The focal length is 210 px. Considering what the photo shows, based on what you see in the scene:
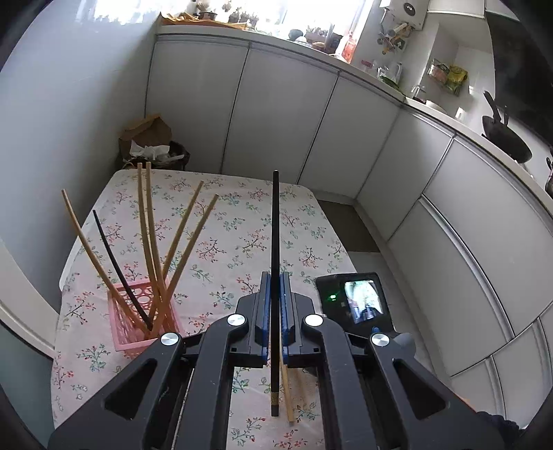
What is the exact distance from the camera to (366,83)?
767mm

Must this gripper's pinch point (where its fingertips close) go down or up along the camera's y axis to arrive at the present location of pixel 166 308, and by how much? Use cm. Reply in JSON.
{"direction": "down", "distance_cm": 5.0}

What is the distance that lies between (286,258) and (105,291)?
13.53 inches

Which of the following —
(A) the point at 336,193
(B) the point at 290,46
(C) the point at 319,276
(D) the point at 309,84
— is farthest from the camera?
(A) the point at 336,193

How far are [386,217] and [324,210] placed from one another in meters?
0.356

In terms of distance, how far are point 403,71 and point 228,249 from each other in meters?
1.635

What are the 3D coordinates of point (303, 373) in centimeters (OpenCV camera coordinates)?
(3.8, 21.3, 25.8)

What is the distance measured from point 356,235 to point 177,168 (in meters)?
0.930

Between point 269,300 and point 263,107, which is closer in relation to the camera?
point 269,300

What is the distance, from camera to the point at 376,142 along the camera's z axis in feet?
3.241

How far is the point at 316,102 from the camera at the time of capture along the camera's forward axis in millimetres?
818

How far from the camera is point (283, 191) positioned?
1.933 feet

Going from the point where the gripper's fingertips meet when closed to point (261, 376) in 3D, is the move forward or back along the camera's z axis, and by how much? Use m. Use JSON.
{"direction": "forward", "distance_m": 0.112}

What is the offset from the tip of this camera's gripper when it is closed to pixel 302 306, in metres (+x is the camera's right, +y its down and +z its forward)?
(0.012, 0.001, -0.039)

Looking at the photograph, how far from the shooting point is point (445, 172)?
0.646m

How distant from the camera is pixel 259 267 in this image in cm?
38.8

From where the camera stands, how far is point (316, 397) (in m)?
0.230

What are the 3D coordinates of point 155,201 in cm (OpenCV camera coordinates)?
(-27.3, -5.8, 42.3)

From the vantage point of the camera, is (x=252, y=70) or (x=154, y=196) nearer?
(x=154, y=196)

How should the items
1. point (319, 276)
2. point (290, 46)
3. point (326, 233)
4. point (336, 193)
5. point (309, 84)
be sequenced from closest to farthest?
point (319, 276), point (326, 233), point (290, 46), point (309, 84), point (336, 193)

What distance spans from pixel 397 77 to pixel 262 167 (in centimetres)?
115.2

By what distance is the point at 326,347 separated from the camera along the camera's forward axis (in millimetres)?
64

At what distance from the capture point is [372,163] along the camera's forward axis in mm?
1079

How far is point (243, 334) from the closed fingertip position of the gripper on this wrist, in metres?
0.058

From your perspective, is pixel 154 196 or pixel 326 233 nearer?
pixel 154 196

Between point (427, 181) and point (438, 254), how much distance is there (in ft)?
1.027

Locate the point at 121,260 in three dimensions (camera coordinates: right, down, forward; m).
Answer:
(-0.270, 0.056, 0.296)
